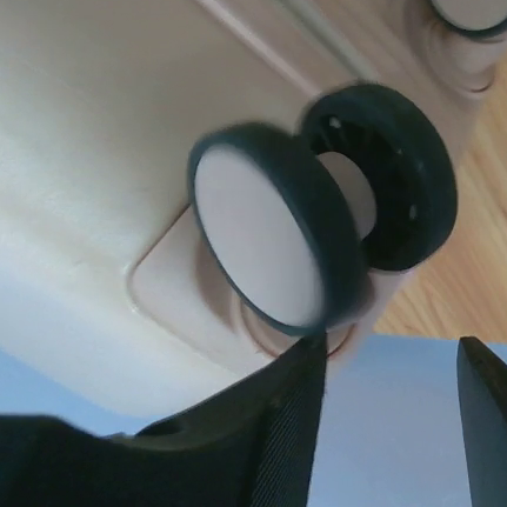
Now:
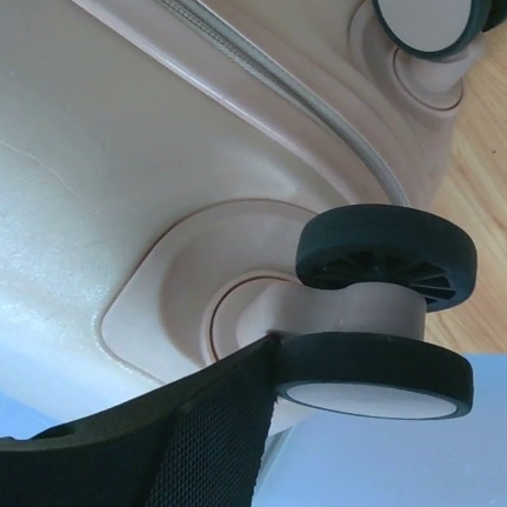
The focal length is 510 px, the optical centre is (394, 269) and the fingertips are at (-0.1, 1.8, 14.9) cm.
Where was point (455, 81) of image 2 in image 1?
[489, 64]
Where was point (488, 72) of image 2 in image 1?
out of view
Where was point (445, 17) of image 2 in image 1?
out of view
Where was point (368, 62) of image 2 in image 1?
[407, 30]
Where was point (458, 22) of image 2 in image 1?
[506, 2]
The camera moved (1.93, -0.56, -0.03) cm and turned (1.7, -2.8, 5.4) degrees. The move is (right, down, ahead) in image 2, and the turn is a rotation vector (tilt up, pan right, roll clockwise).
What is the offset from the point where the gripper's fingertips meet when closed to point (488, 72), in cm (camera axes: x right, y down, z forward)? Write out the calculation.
Same point in image 1: out of view, so can't triangulate
Depth by eye ≈ 28.0 cm
Right of the camera = (x - centre x) × depth / focal length = (488 - 394) × 28.0 / 510 = 5.2 cm
Down from the camera = (y - centre y) × depth / focal length = (72 - 269) × 28.0 / 510 = -10.8 cm
From the fingertips = (right, down, depth) - fingertips = (5.2, -10.8, 28.0) - (-0.1, 1.8, 14.9) = (5.3, -12.6, 13.1) cm
Between the fingers? no
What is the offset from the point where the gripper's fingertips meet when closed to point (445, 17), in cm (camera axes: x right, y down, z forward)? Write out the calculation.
Same point in image 1: out of view, so can't triangulate
Depth by eye ≈ 21.3 cm
Right of the camera ≈ 2.1 cm
Down from the camera ≈ -10.7 cm
From the fingertips = (right, down, depth) - fingertips = (2.1, -10.7, 21.3) - (-0.1, 1.8, 14.9) = (2.2, -12.5, 6.4) cm
Between the fingers? no
